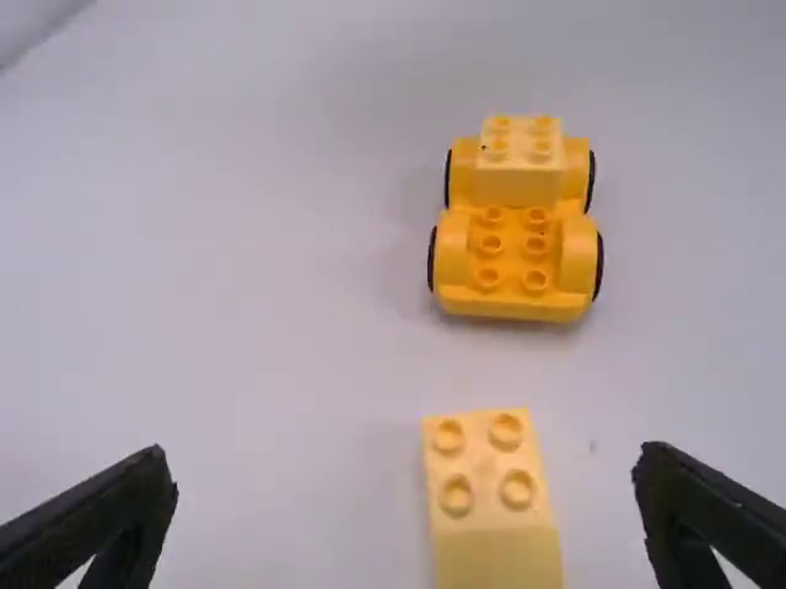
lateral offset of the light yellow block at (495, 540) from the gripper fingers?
right: 0.9in
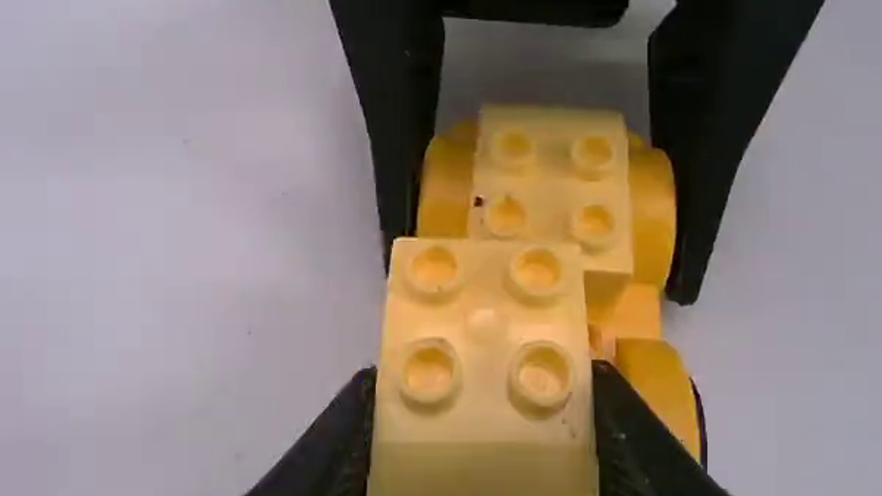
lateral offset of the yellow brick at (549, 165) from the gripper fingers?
right: 0.5in
